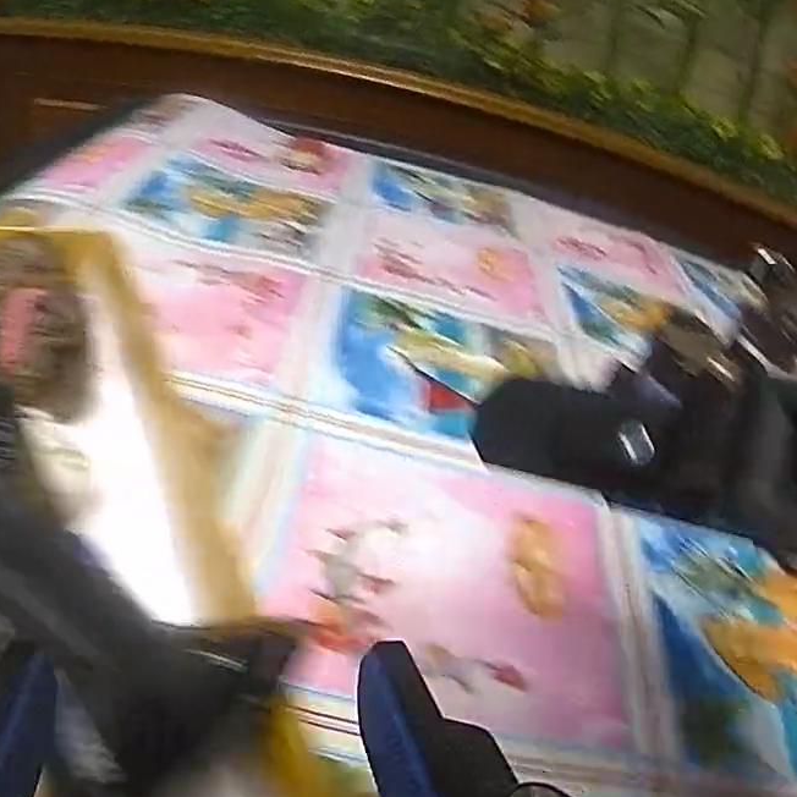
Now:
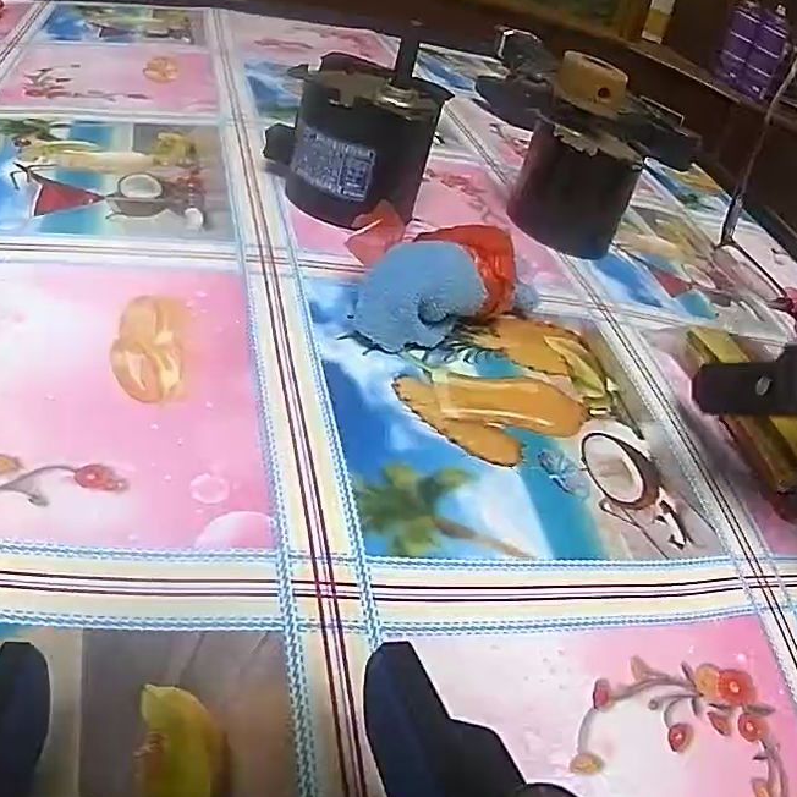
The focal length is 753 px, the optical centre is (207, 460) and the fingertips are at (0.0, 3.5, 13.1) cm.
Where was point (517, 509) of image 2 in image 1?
[774, 735]
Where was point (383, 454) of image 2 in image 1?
[695, 681]
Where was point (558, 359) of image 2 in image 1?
out of view
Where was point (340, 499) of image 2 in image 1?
[668, 715]
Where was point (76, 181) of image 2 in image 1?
[450, 382]
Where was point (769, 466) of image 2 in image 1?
out of view
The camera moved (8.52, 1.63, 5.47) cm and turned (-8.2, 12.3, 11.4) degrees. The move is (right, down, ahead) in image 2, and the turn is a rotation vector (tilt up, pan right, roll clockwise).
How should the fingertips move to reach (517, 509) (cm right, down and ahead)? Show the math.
Match in image 1: (774, 735)
Lens distortion: too large to triangulate
Depth by eye ~ 20.4 cm
Right of the camera ~ 8.9 cm
Down from the camera ~ 1.4 cm
Offset = (right, down, depth) - fingertips = (8.9, 1.4, 20.4) - (0.0, 3.5, 13.1) = (8.9, -2.1, 7.3) cm
If I closed now, would that point be between the fingertips? no
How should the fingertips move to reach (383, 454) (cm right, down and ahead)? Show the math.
Match in image 1: (695, 681)
Lens distortion: too large to triangulate
Depth by eye ~ 21.4 cm
Right of the camera = (x - centre x) * depth / focal length = (383 - 207) * 21.4 / 753 = 5.0 cm
Down from the camera = (y - centre y) * depth / focal length = (454 - 460) * 21.4 / 753 = -0.2 cm
Offset = (right, down, depth) - fingertips = (5.0, -0.2, 21.4) - (0.0, 3.5, 13.1) = (5.0, -3.7, 8.3) cm
If I closed now, would that point be between the fingertips? no
